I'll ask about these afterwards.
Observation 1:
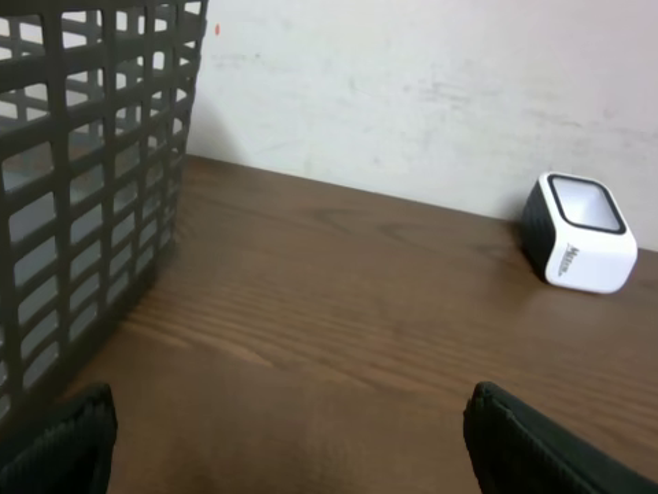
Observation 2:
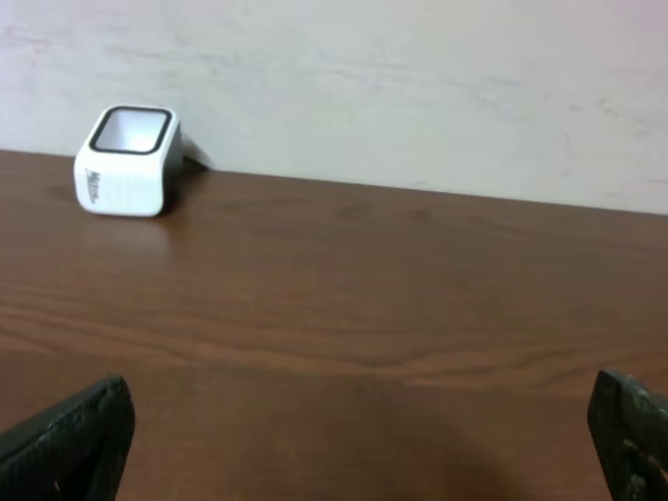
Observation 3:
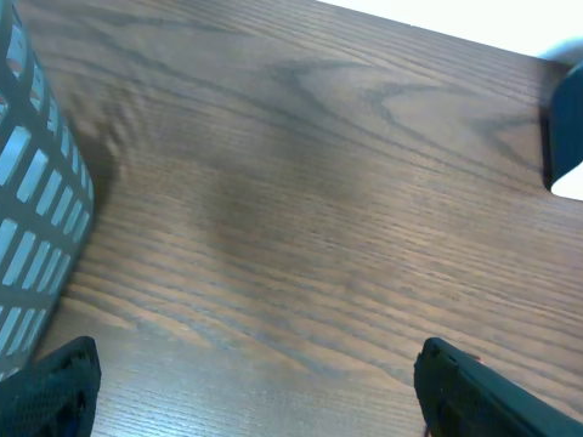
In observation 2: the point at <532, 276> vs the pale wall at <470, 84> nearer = The point at <532, 276>.
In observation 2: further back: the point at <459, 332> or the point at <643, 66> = The point at <643, 66>.
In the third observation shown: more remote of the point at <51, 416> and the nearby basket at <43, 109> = The nearby basket at <43, 109>.
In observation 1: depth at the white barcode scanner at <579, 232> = 48.5 centimetres.
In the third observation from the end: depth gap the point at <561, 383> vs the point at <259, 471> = 12.0 centimetres.
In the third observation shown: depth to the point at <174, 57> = 36.3 centimetres.
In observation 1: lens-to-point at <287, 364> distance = 32.7 centimetres.
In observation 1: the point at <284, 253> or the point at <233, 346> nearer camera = The point at <233, 346>.
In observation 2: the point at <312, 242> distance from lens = 47.2 centimetres.
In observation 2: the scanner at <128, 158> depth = 46.2 centimetres.
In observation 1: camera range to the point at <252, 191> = 55.8 centimetres.
